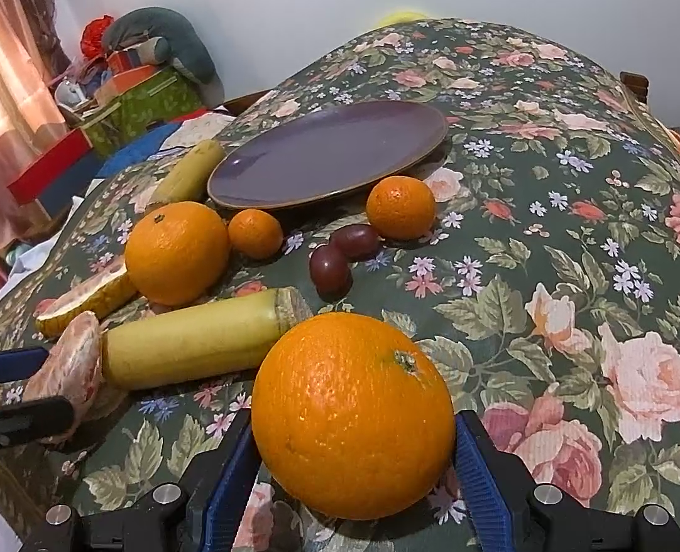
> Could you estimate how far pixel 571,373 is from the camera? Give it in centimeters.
14.0 centimeters
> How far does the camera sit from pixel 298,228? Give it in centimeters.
24.6 centimeters
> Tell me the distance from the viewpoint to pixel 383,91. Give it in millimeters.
439 millimeters
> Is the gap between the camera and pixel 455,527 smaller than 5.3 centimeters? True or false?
False
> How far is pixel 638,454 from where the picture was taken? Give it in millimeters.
108 millimeters
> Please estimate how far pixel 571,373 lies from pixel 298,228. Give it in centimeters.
17.7 centimeters
